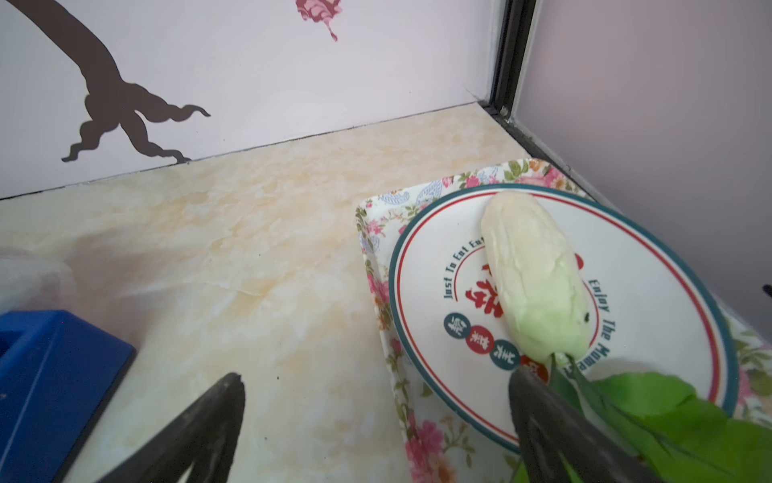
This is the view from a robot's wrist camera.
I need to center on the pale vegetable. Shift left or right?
Right
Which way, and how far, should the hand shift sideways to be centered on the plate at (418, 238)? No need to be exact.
Right by 0.04 m
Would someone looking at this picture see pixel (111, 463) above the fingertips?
No
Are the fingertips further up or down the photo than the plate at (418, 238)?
Down
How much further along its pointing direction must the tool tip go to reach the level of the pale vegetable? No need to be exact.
About 0.08 m
